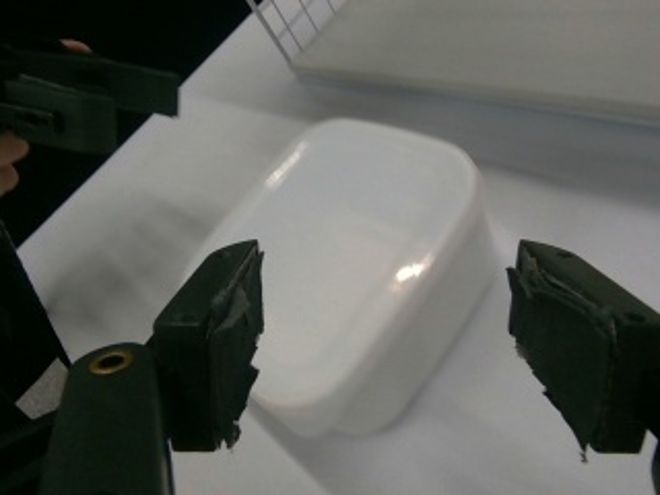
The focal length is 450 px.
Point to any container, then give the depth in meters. column 357, row 256, 0.172 m
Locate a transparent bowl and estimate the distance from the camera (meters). I'd need a view that shows the transparent bowl, and this one doesn't.
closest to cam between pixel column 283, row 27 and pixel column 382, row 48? Out of pixel column 283, row 27 and pixel column 382, row 48, closest to the camera is pixel column 382, row 48.
